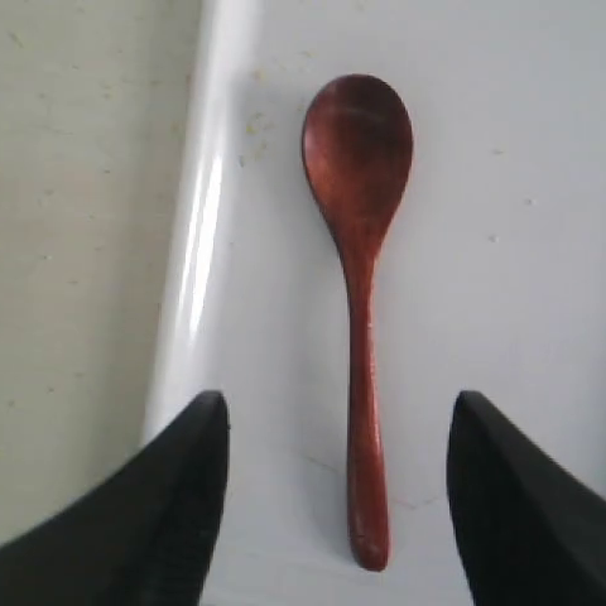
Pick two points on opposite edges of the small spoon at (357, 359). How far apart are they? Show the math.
Physical size ≈ 18.2 cm
Edge pixels: (357, 75), (357, 562)
Size in the image = 562 - 75 = 487 px
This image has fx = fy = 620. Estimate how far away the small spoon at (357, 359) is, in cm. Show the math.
Distance = focal length × physical size / size in the image = 620 × 18.2 / 487 = 23.2 cm
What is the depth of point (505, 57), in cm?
24.0
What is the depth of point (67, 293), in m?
0.256
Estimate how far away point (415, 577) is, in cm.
23.7
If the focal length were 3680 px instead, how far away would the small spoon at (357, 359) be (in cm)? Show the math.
Distance = focal length × physical size / size in the image = 3680 × 18.2 / 487 = 137.5 cm
